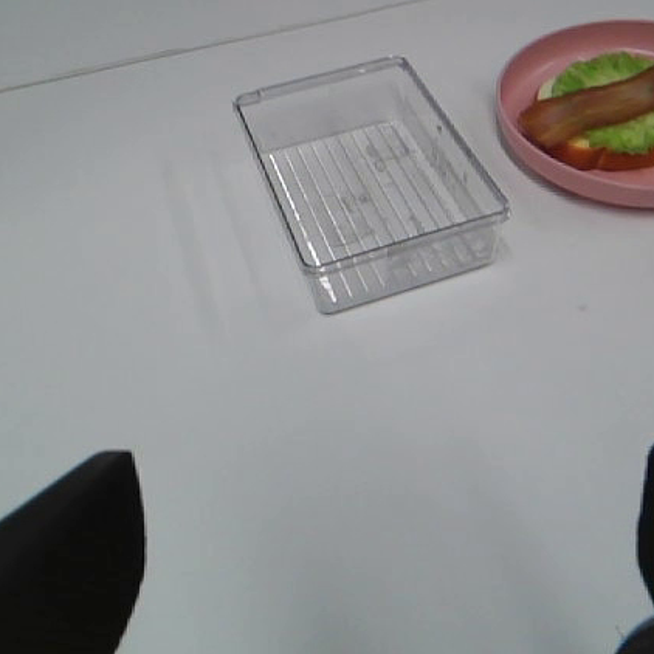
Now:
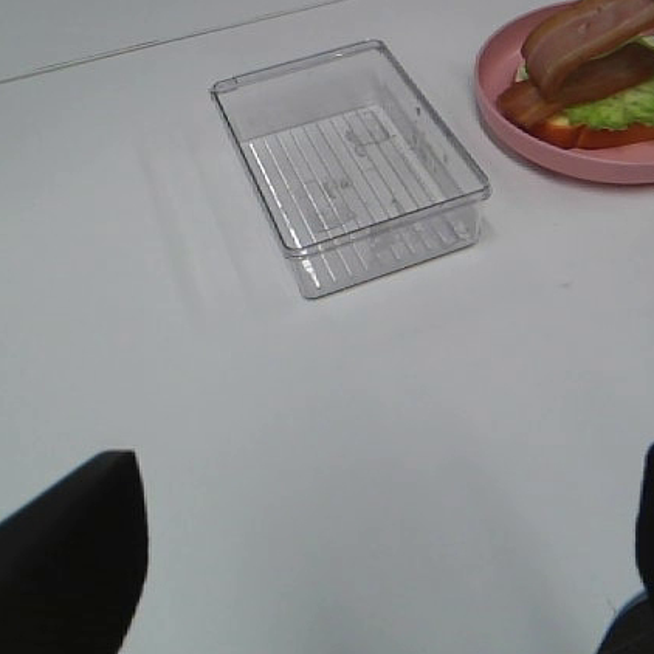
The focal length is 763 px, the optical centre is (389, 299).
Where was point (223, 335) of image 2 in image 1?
[239, 347]
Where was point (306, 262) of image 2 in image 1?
[323, 279]
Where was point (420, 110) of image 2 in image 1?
[441, 128]
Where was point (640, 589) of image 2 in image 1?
[650, 613]
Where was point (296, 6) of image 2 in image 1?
[320, 19]
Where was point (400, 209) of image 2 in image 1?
[419, 228]
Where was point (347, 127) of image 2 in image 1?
[368, 142]
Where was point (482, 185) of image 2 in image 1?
[501, 206]
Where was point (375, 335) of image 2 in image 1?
[390, 352]
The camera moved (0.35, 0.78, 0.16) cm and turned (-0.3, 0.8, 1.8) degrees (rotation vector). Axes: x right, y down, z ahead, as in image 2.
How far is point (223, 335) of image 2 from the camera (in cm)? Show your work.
Same point in image 1: (239, 347)
Lens distortion: small
Without the rotation = (239, 347) rotated by (0.3, -0.8, -1.8) degrees = (229, 348)
Disparity in y = 348 - 335 = 13 px
Pixels from centre = 348 - 299 = 49 px
Depth = (focal length * move down - pixels from centre * move ahead) / disparity = (763 * 0.78 - 49 * 0.16) / 13 = (595.14 - 7.84) / 13 = 587.3 / 13 = 45.2 cm
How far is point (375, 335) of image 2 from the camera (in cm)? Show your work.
Same point in image 1: (390, 352)
Lens distortion: small
Without the rotation = (390, 352) rotated by (0.3, -0.8, -1.8) degrees = (381, 348)
Disparity in y = 348 - 335 = 13 px
Pixels from centre = 348 - 299 = 49 px
Depth = (focal length * move down - pixels from centre * move ahead) / disparity = (763 * 0.78 - 49 * 0.16) / 13 = (595.14 - 7.84) / 13 = 587.3 / 13 = 45.2 cm
